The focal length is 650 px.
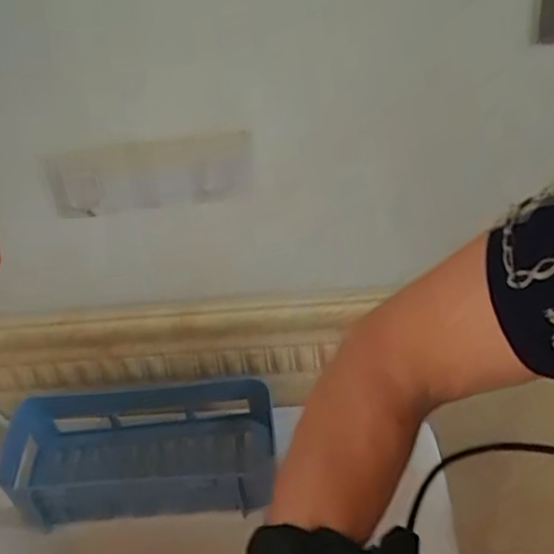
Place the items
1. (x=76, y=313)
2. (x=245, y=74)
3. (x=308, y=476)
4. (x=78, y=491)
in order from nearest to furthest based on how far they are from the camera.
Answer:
(x=308, y=476)
(x=245, y=74)
(x=78, y=491)
(x=76, y=313)

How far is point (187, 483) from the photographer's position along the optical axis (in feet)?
1.91

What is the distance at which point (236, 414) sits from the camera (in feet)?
2.30

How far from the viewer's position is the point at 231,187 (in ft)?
1.99

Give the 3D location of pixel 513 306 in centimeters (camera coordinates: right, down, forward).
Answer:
(11.3, 1.4, 31.6)

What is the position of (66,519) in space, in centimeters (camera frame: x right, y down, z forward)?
(-20.4, 23.4, 61.8)

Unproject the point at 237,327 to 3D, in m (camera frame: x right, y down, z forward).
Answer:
(-0.041, 0.052, 0.674)

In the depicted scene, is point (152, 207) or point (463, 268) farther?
point (152, 207)

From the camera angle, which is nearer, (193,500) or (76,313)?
(193,500)

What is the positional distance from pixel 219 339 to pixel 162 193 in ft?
0.58

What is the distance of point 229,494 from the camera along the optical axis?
593 millimetres

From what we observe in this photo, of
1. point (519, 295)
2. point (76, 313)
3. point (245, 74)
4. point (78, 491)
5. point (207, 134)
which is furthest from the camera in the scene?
point (76, 313)

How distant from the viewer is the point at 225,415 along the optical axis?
2.302 feet

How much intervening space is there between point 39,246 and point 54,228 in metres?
0.04

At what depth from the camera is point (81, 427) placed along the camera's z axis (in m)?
0.71

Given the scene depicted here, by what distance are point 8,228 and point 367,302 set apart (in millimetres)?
371

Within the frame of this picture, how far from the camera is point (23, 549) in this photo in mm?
597

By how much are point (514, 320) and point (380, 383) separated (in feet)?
0.26

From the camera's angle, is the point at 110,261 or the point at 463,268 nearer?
the point at 463,268

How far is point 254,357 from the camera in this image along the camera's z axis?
69.4 cm

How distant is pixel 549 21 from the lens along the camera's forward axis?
1.627ft

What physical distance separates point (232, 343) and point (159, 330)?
0.08 meters

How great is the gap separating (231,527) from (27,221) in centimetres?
35.3
